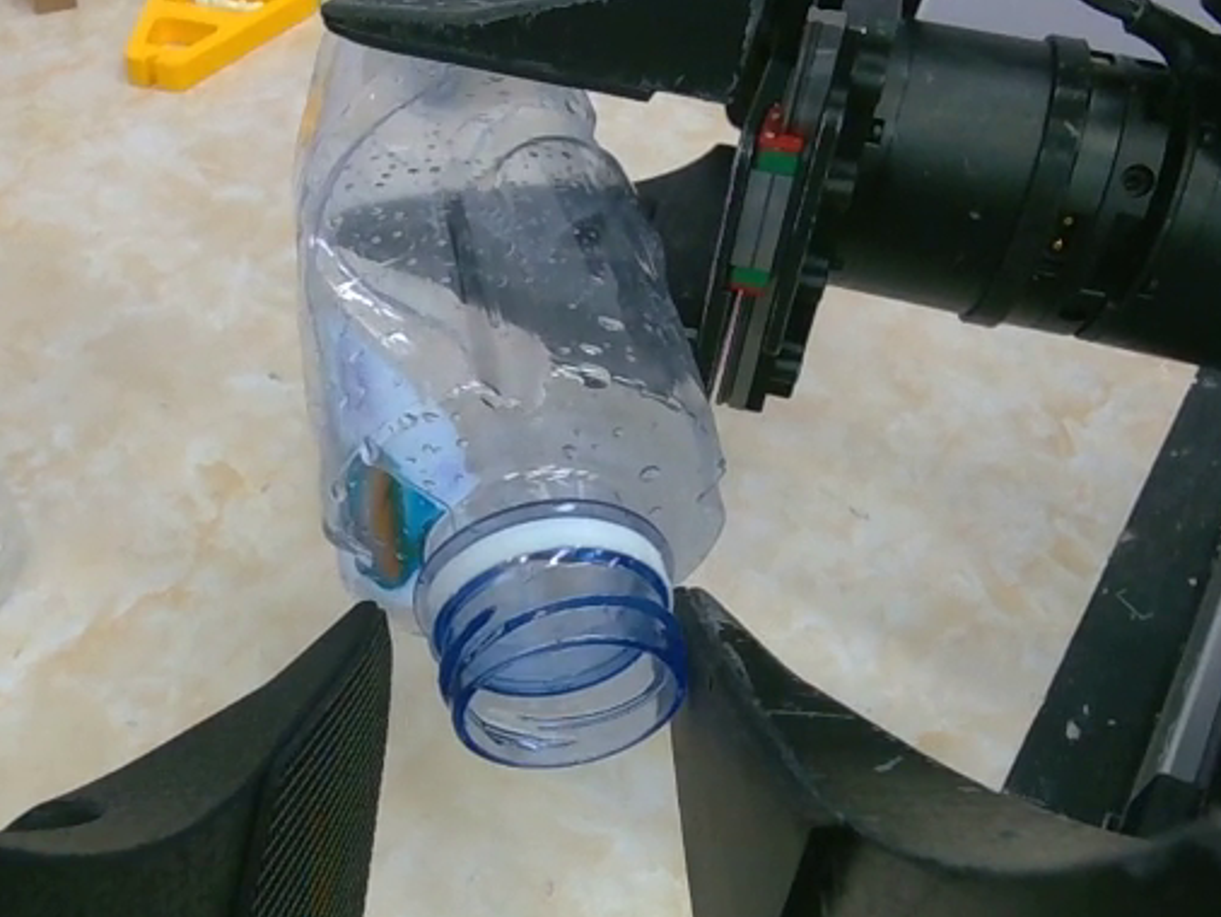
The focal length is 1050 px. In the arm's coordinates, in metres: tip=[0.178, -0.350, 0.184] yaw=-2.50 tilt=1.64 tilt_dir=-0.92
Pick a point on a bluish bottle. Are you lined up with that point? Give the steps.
Bluish bottle: pixel (505, 360)
Going straight down, the gripper lands at: (531, 615)
Gap right in the image ≈ -0.006 m
Gap up in the image ≈ 0.026 m
Image right, in the arm's axes = (cos(yaw), sin(yaw)) = (cos(-2.50), sin(-2.50)) = (-0.801, -0.598)
Image up, in the arm's axes = (-sin(yaw), cos(yaw)) = (0.598, -0.801)
Move = gap right × image right + gap up × image up = -0.006 × (-0.801, -0.598) + 0.026 × (0.598, -0.801) = (0.020, -0.017) m
Target = tip + move = (0.178, -0.350) + (0.020, -0.017) = (0.198, -0.367) m
Distance to move = √(0.020² + (-0.017)²) = 0.026 m
Lined up (within 0.02 m)? 0.026 ≥ 0.02, so no
